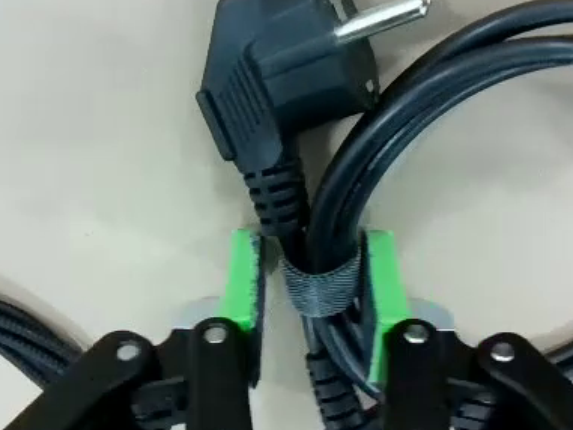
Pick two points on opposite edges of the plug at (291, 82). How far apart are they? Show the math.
True size ≈ 3.4 cm
Edge pixels: (210, 37), (348, 115)
Size in pixels = √((348 − 210)² + (115 − 37)²) = 159 px
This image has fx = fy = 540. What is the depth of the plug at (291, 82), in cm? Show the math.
Depth = focal length × true size ÷ size in pixels = 540 × 3.4 ÷ 159 = 11.5 cm
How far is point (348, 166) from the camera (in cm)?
12.8
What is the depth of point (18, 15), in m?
0.130
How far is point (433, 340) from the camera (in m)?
0.102
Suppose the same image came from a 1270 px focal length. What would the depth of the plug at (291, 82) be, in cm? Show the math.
Depth = focal length × true size ÷ size in pixels = 1270 × 3.4 ÷ 159 = 27.2 cm
